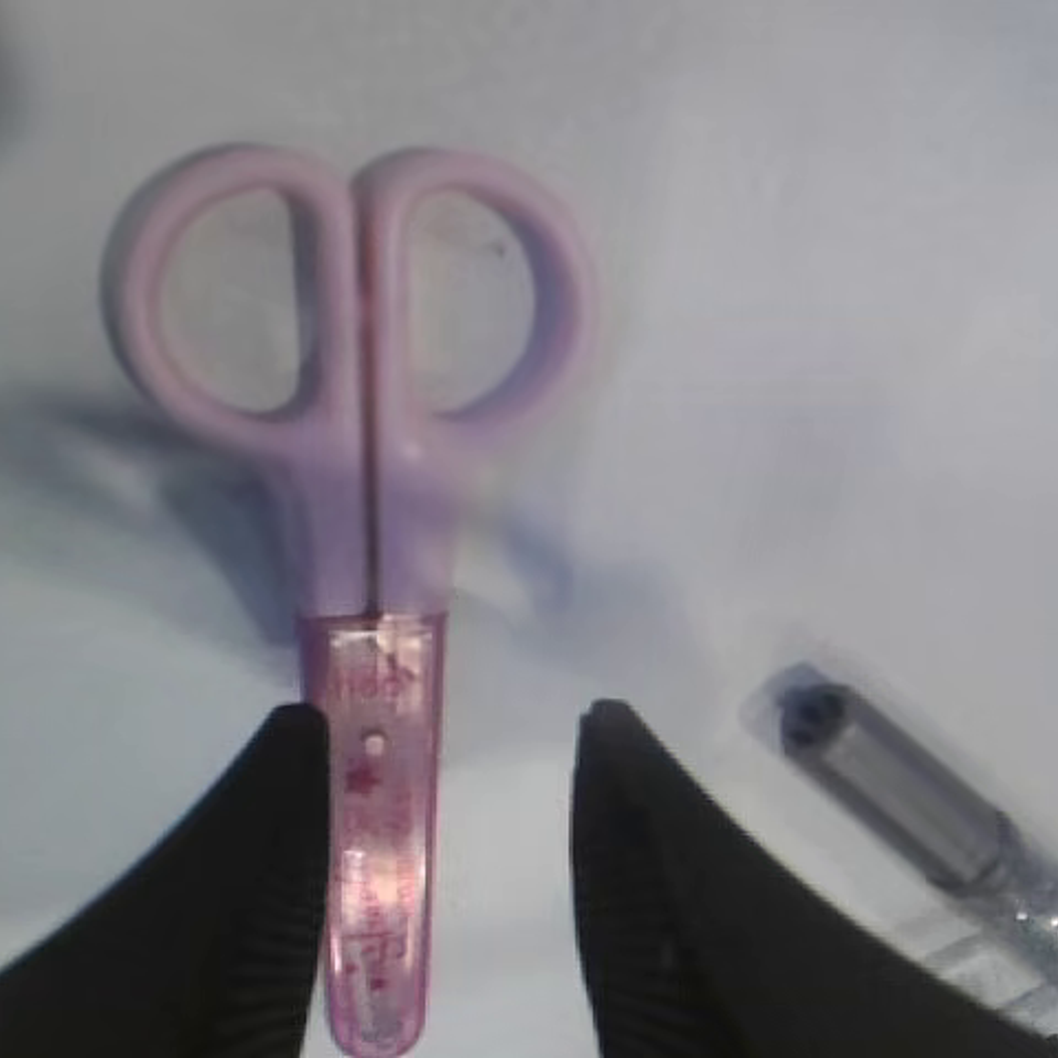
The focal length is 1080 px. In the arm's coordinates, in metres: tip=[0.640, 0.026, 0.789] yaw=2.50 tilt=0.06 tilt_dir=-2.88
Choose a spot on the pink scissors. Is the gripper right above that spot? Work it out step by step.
Pink scissors: at (366, 552)
Spot straight below the gripper: (447, 699)
Gap right in the image ≈ -0.010 m
Gap up in the image ≈ 0.019 m
Image right, in the arm's axes = (cos(yaw), sin(yaw)) = (cos(2.50), sin(2.50)) = (-0.801, 0.598)
Image up, in the arm's axes = (-sin(yaw), cos(yaw)) = (-0.598, -0.801)
Move = gap right × image right + gap up × image up = -0.010 × (-0.801, 0.598) + 0.019 × (-0.598, -0.801) = (-0.003, -0.021) m
Goal = tip + move = (0.640, 0.026) + (-0.003, -0.021) = (0.637, 0.005) m
Distance to move = √((-0.003)² + (-0.021)²) = 0.021 m
Lined up (within 0.02 m)? 0.021 ≥ 0.02, so no
